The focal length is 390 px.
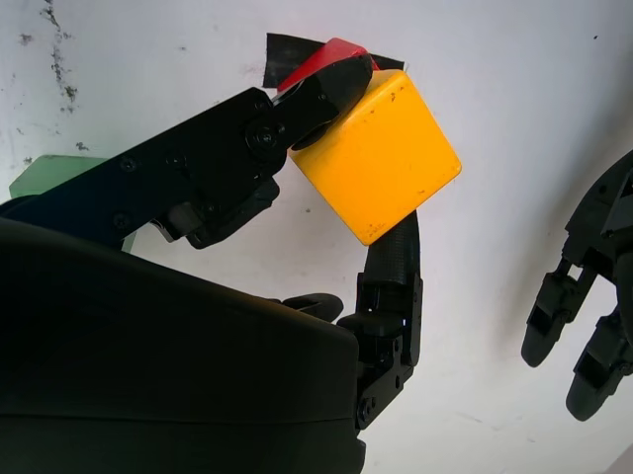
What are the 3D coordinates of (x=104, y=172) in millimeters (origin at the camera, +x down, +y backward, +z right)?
(-12, -71, -40)

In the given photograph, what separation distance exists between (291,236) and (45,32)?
170 millimetres

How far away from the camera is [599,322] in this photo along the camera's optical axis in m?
0.23

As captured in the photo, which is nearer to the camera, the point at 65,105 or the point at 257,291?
the point at 65,105

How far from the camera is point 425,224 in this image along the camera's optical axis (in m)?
0.29

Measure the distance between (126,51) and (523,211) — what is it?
0.976 ft

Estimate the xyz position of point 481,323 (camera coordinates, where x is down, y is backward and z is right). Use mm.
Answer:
(79, -360, 146)

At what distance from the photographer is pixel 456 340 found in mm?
361

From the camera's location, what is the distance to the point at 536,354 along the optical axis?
286 mm

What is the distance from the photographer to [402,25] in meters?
0.23

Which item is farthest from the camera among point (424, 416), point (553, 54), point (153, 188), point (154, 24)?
point (424, 416)

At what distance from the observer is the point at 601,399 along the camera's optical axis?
242 millimetres

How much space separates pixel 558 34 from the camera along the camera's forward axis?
244 mm

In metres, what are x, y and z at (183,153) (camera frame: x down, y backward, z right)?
(-0.017, -0.080, -0.029)

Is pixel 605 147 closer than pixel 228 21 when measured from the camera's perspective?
No

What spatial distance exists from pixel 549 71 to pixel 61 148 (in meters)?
0.31

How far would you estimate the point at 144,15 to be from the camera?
194 mm

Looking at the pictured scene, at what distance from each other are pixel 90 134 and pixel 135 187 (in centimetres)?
17.9

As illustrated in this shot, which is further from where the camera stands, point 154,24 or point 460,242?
point 460,242

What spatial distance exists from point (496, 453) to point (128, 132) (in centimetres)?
53.6

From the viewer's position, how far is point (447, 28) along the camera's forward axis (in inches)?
9.14

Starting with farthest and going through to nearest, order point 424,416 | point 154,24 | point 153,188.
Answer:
point 424,416, point 154,24, point 153,188

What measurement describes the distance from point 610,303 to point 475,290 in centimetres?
17.0
